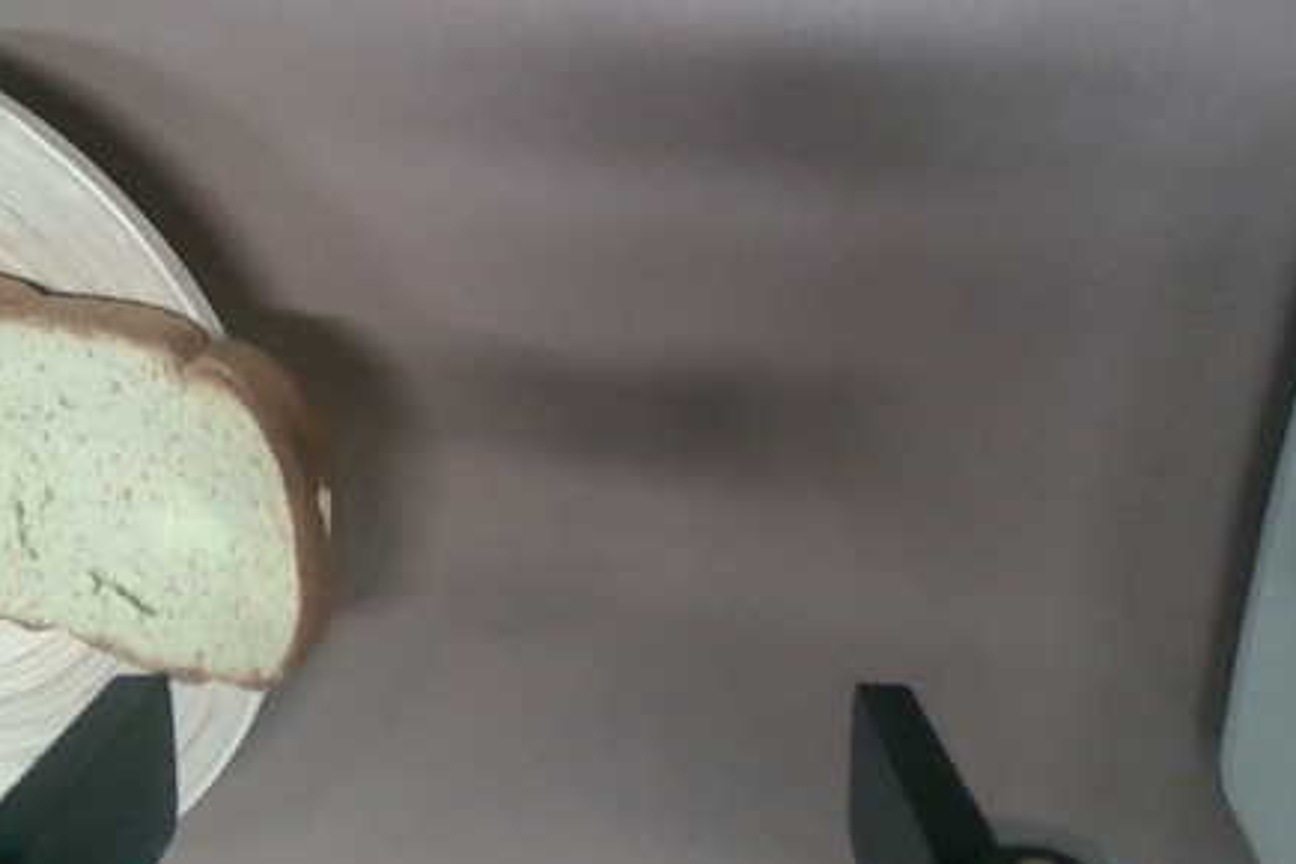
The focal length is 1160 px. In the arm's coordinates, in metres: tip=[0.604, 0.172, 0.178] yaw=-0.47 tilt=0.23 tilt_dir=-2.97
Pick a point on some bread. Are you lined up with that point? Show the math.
Bread: at (132, 457)
Where the gripper would land: (673, 340)
Offset right in the picture: about -0.146 m
Offset up in the picture: about -0.027 m
Picture right, in the arm's axes = (cos(yaw), sin(yaw)) = (cos(-0.47), sin(-0.47)) = (0.892, -0.453)
Picture up, in the arm's axes = (-sin(yaw), cos(yaw)) = (0.453, 0.892)
Move = offset right * picture right + offset up * picture up = -0.146 * (0.892, -0.453) + (-0.027) * (0.453, 0.892) = (-0.142, 0.042) m
Target = tip + move = (0.604, 0.172) + (-0.142, 0.042) = (0.462, 0.214) m
Length of the move = sqrt((-0.142)^2 + 0.042^2) = 0.148 m
Lined up (within 0.02 m)? 0.148 >= 0.02, so no
